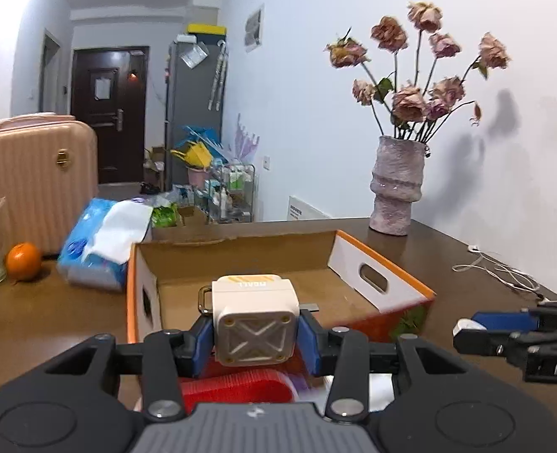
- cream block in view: Yes.
